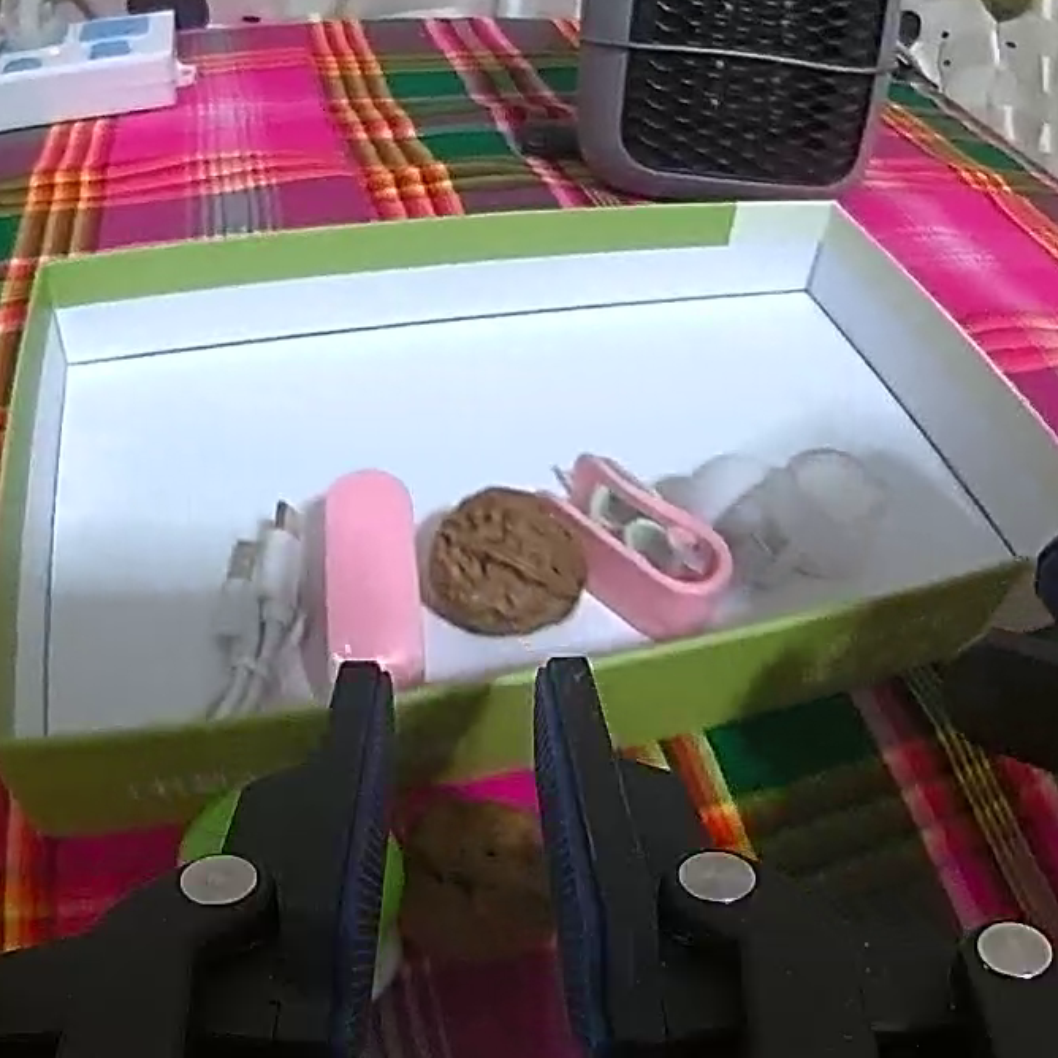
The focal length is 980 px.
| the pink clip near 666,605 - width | 2.6 cm |
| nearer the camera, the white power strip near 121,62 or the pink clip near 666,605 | the pink clip |
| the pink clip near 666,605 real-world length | 3.9 cm |
